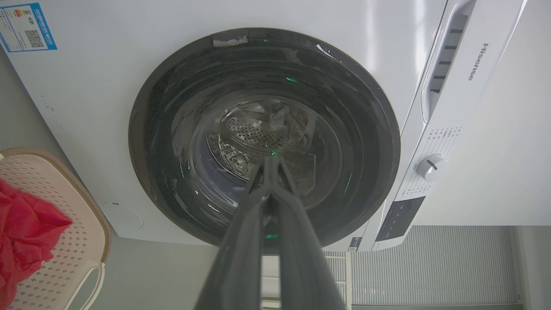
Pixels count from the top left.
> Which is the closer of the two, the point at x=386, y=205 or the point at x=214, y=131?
The point at x=214, y=131
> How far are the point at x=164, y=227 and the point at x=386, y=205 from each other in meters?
0.581 m
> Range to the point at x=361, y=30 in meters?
0.288 m
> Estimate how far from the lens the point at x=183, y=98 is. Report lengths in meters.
0.335 m
